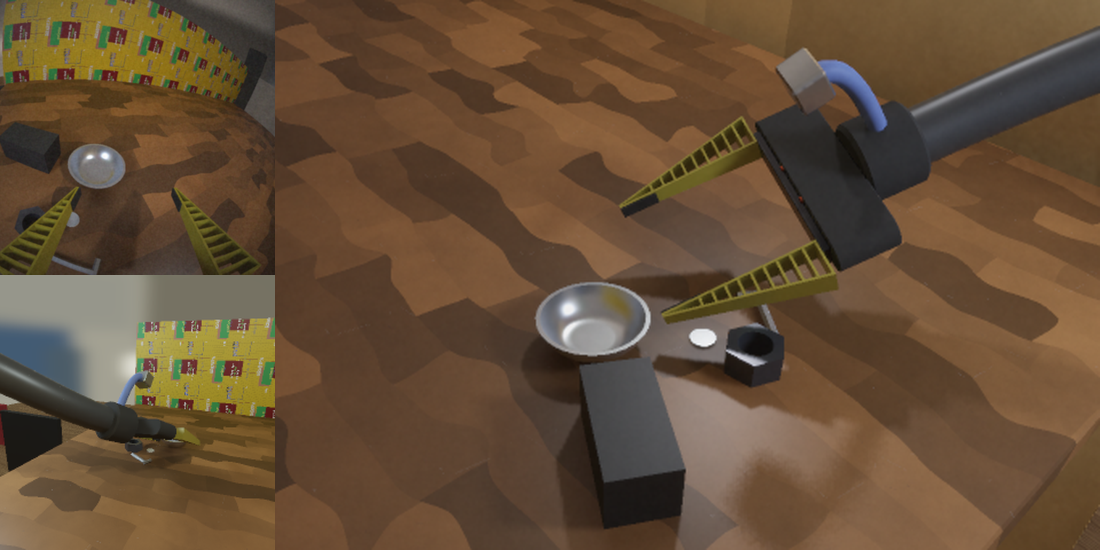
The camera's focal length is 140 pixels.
Prompt: How far back from the lens is the hex key near x=78, y=266?
[A] 0.090 metres [B] 0.044 metres [C] 0.063 metres
Response: A

Prompt: Checking: how far is the coin near x=73, y=220 from my camera right now?
[A] 0.062 metres [B] 0.132 metres
Response: B

Prompt: What distance separates the bowl near x=96, y=166 from the camera?
[A] 0.294 metres [B] 0.203 metres
Response: B

Prompt: Is the spot at x=166, y=44 in front of the block near x=31, y=146, as seen from the camera?
[A] No [B] Yes
Response: A

Prompt: the spot at x=0, y=160 further from lens than the spot at x=237, y=148
[A] No [B] Yes
Response: A

